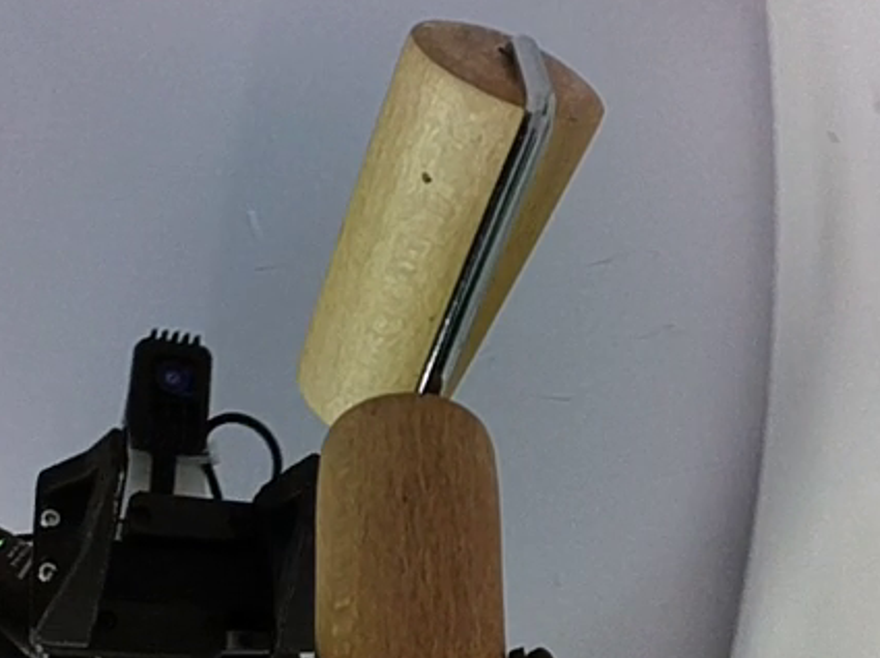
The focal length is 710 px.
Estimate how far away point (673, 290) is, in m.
0.598
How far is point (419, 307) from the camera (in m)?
0.141
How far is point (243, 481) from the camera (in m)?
0.541
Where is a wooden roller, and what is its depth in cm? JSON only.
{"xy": [411, 627], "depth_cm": 8.0}
